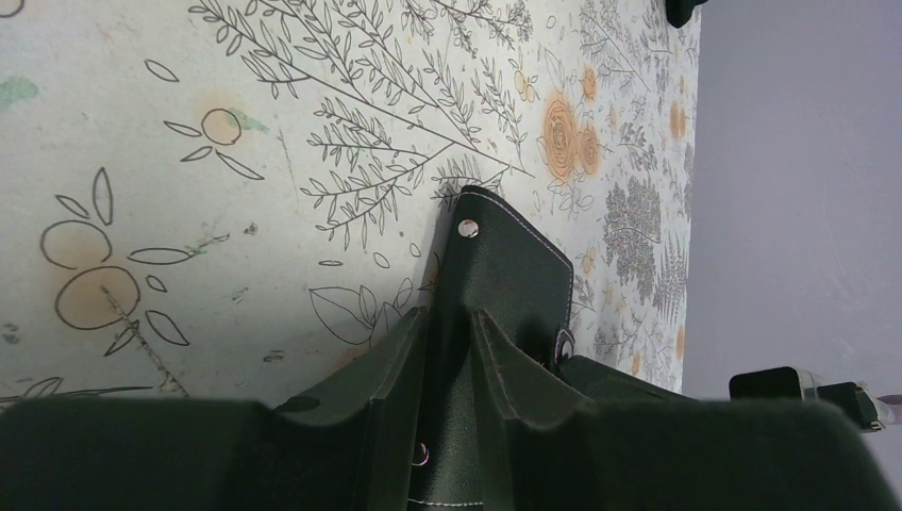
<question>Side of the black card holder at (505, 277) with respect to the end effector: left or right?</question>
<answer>right</answer>
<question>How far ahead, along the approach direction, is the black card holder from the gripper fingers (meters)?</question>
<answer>0.021</answer>
